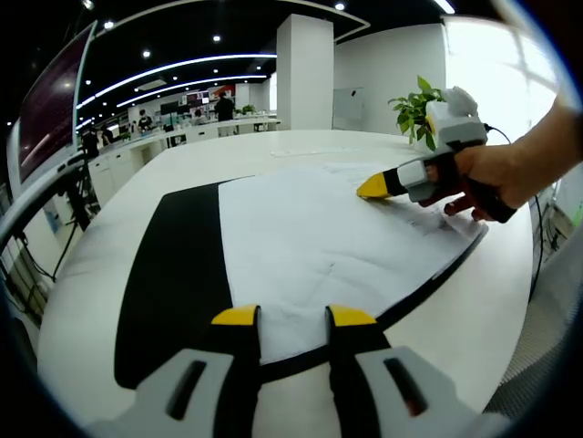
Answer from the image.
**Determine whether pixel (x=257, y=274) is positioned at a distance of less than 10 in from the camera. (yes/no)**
Yes

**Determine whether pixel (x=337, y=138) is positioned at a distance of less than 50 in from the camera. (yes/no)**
Yes

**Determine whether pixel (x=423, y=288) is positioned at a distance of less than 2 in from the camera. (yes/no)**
No

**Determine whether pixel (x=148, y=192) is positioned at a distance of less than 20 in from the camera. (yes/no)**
Yes

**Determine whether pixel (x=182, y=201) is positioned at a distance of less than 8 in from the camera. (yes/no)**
No

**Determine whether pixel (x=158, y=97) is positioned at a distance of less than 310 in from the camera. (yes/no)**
Yes

